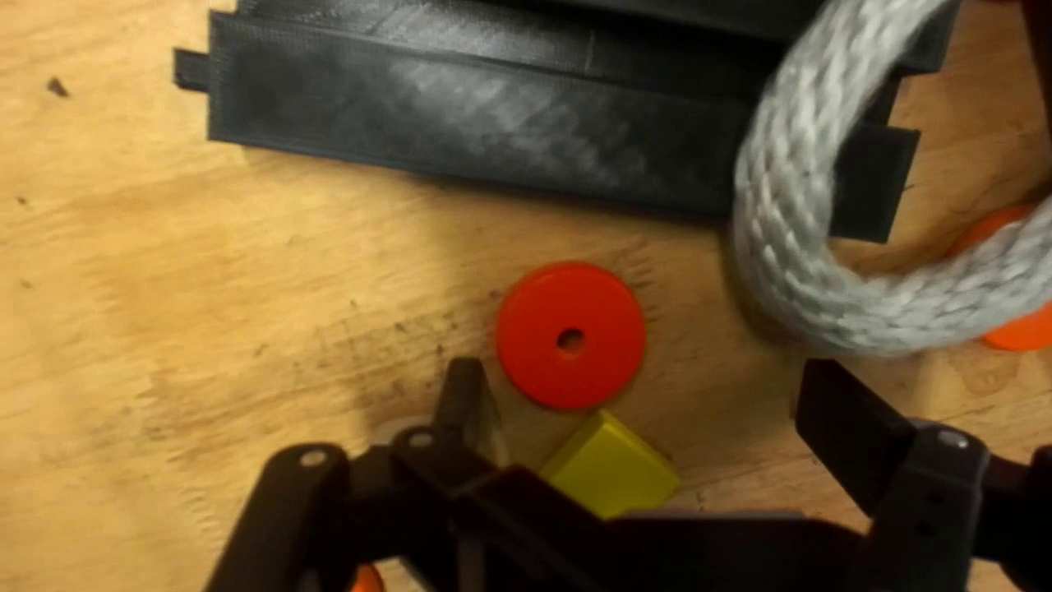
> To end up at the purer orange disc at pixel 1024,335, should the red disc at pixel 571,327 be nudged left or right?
Right
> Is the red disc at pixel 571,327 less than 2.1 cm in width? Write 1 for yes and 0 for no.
0
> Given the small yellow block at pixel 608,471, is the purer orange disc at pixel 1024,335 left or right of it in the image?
Right
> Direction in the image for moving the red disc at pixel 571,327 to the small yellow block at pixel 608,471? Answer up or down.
Down
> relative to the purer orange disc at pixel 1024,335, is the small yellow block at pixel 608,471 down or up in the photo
Down
